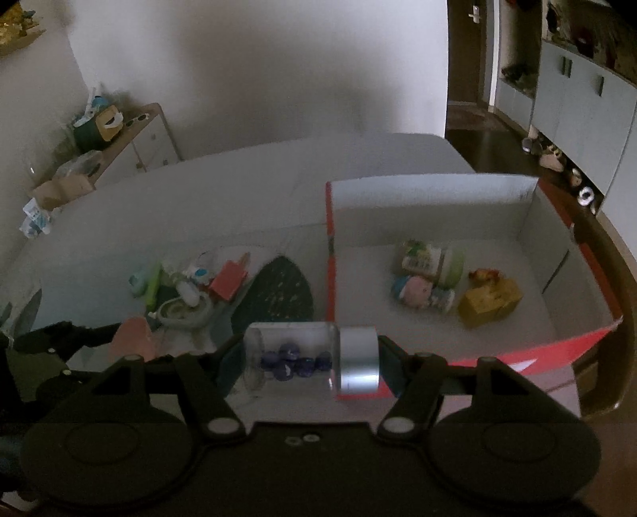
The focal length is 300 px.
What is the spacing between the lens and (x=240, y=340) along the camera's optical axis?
0.120 metres

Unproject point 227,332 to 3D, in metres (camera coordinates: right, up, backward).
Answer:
(-0.101, -0.073, -0.338)

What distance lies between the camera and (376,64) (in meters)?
0.976

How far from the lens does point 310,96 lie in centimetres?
109.6

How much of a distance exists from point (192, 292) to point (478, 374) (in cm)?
32.8

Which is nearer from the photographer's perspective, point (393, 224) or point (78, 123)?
point (393, 224)

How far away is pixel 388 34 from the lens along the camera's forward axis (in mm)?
864

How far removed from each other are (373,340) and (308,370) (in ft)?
0.102

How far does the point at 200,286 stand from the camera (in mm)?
372

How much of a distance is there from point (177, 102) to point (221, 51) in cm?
30.9

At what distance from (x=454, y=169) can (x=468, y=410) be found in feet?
1.738

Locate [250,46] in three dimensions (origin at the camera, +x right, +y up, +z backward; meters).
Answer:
(-0.246, 0.891, -0.907)

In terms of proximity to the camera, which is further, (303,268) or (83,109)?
(83,109)

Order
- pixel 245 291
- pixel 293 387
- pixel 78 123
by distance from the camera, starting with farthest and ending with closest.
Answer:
pixel 78 123, pixel 245 291, pixel 293 387

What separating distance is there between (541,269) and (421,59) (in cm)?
110.2

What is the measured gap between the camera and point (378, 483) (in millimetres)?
40

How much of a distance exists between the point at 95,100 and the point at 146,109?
0.856ft

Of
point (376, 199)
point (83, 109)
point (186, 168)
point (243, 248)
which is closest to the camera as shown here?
point (376, 199)

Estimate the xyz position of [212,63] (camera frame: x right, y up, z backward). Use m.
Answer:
(-0.408, 0.856, -0.944)

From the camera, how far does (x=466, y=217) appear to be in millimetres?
341

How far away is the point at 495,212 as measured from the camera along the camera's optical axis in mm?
328

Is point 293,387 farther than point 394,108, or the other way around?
point 394,108

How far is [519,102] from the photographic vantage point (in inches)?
70.53
